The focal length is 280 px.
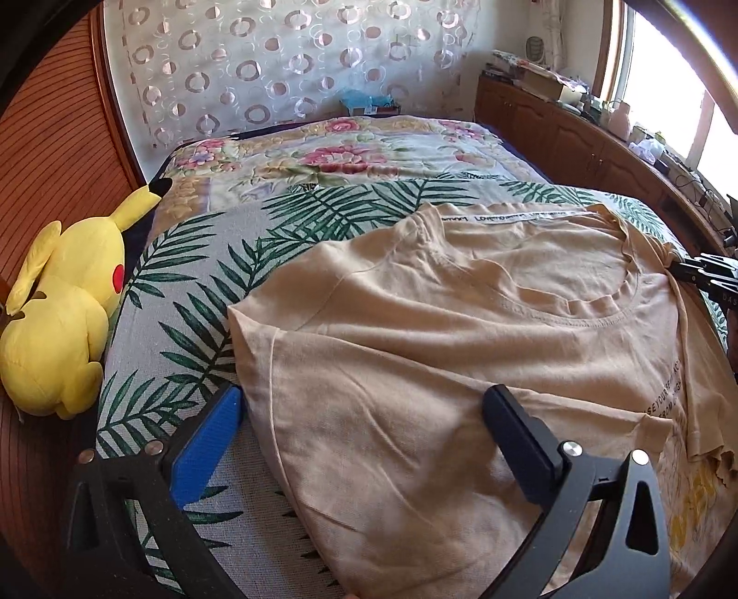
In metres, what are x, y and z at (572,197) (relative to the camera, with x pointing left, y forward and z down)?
(-0.219, 0.218, -0.117)

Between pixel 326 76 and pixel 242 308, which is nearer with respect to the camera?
pixel 242 308

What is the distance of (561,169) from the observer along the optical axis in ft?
3.606

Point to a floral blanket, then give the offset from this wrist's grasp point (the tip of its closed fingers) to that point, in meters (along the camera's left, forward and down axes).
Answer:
(346, 152), offset (0.049, 0.688, -0.542)

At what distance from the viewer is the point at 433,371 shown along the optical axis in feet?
0.357

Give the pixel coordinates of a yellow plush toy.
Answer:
(65, 314)

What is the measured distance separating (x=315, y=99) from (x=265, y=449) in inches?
73.52

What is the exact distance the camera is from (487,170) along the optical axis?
2.557ft

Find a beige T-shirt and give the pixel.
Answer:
(461,346)

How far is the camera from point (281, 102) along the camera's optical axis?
133.2 centimetres

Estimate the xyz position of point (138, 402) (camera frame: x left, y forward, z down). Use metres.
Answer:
(0.111, 0.103, 0.046)

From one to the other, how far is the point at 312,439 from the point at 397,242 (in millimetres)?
109

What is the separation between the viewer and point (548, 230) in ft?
0.562

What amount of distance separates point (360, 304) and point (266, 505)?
0.093 meters

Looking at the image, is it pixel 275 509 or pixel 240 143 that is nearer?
pixel 275 509

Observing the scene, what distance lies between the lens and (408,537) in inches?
2.84

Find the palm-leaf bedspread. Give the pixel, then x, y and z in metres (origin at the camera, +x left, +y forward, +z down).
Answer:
(199,277), at (0.097, 0.148, -0.019)

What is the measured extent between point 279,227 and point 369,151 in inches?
31.85

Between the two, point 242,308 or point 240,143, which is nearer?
point 242,308

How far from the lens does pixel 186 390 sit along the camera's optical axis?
109mm

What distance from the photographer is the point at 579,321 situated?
12.7 cm

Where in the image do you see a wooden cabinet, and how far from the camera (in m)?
(577, 138), 0.919 m
